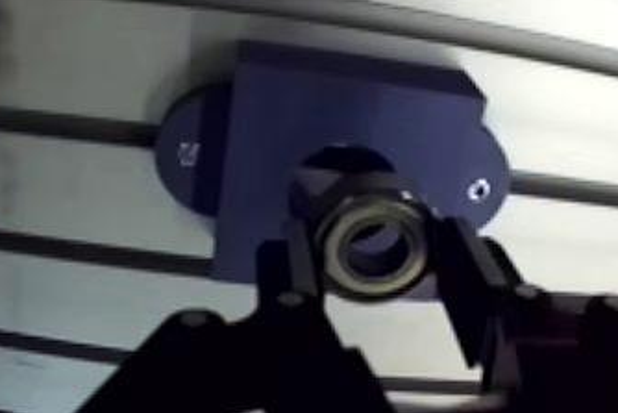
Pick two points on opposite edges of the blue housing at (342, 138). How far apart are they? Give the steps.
Real size ≈ 10.5 cm
Edges: (161, 183), (483, 104)
Apparent size = sqrt((483 - 161)^2 + (183 - 104)^2) = 332 px
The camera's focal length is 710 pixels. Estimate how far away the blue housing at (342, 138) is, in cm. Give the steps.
Distance from the camera = focal length * real size / apparent size = 710 * 10.5 / 332 = 22.5 cm
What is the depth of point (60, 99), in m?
0.229
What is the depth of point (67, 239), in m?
0.262
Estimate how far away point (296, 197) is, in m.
0.209
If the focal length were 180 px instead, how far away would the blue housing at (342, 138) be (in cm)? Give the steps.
Distance from the camera = focal length * real size / apparent size = 180 * 10.5 / 332 = 5.7 cm
